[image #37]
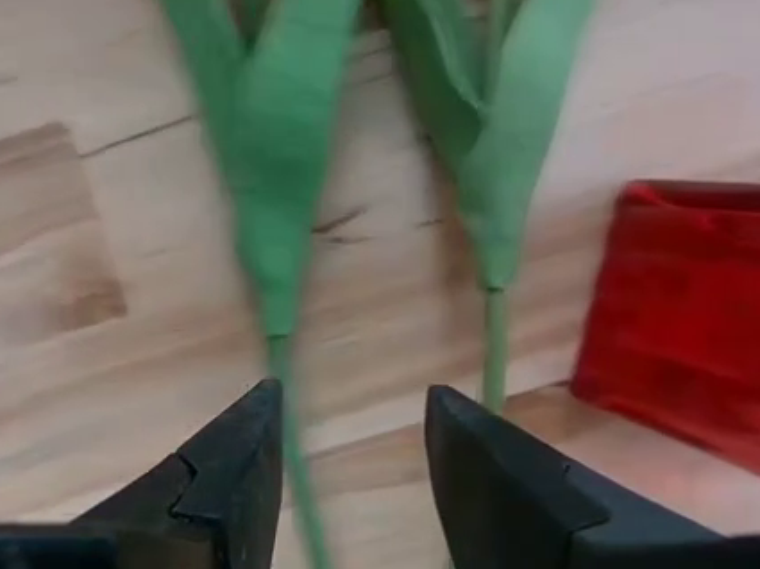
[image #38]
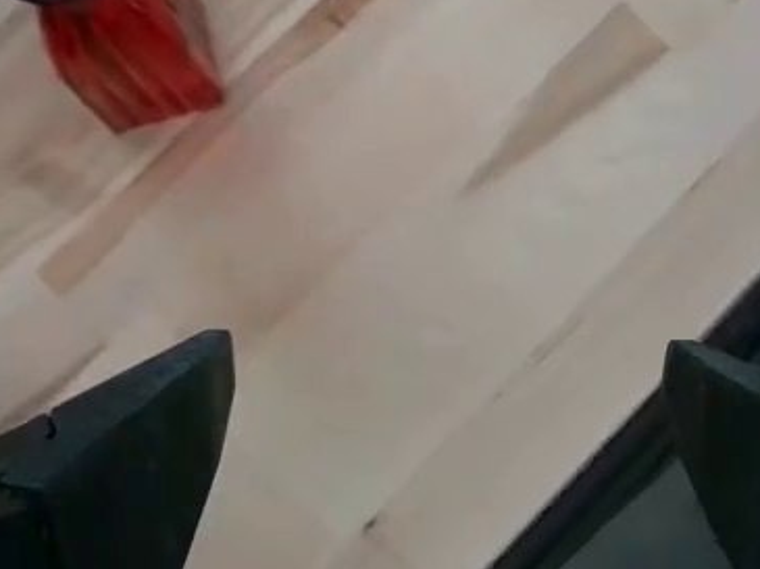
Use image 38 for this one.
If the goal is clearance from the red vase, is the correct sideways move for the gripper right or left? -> Right.
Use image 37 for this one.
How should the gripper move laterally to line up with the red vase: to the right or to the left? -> Right.
